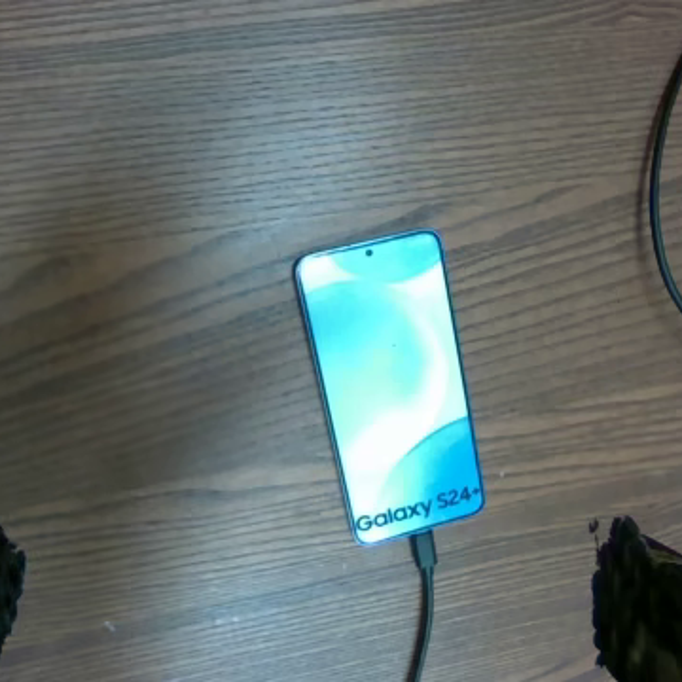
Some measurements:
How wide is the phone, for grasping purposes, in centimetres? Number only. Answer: 7.5
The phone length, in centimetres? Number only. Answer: 15.6
